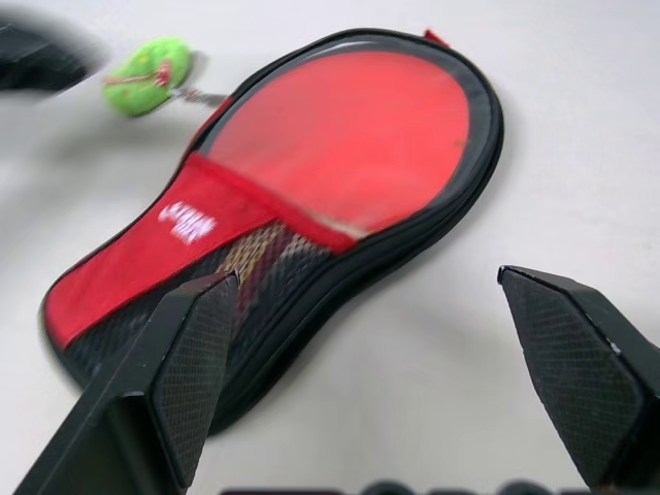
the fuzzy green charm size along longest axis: 7.7 centimeters.
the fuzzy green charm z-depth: 30.4 centimeters.
